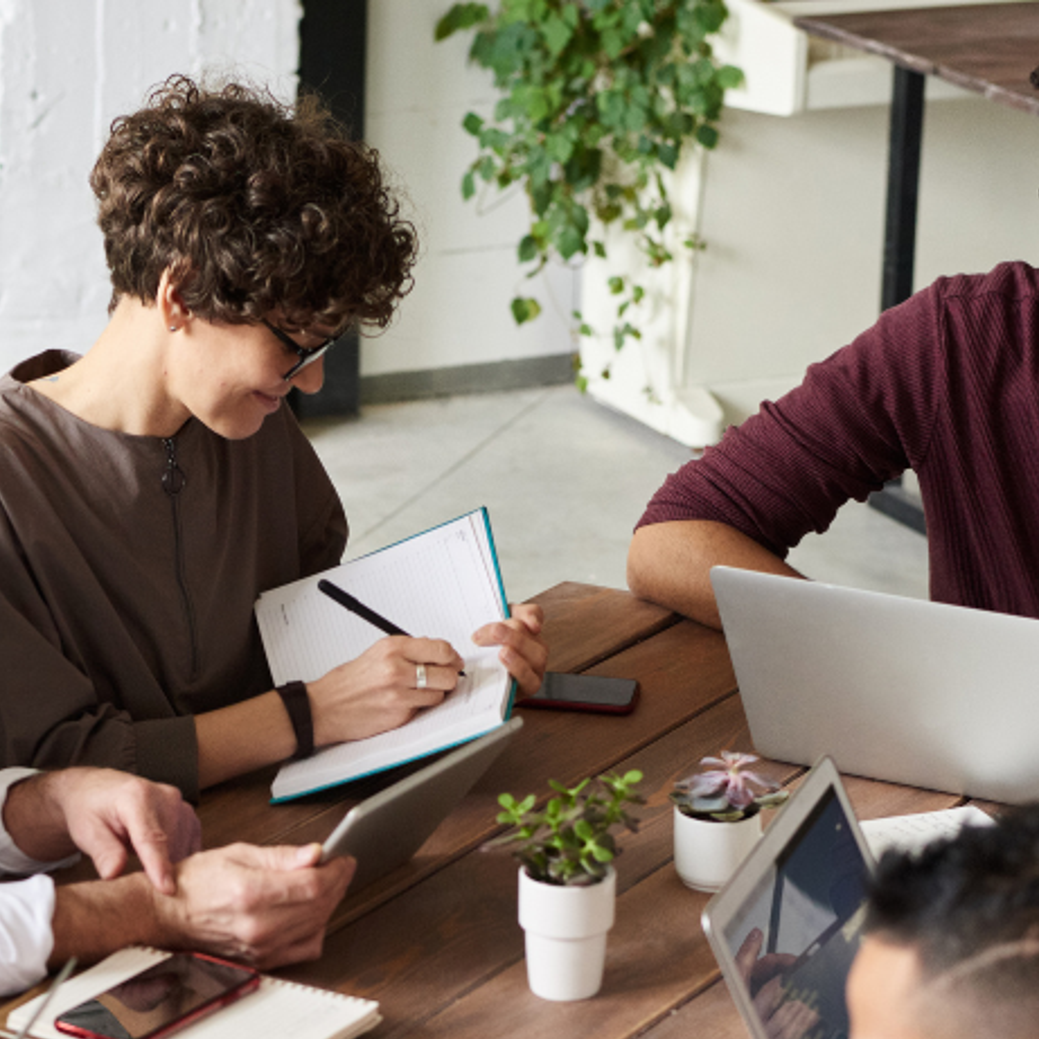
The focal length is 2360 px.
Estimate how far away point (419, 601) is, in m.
2.430
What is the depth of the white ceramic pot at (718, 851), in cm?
199.2
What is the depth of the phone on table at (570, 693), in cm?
240.2
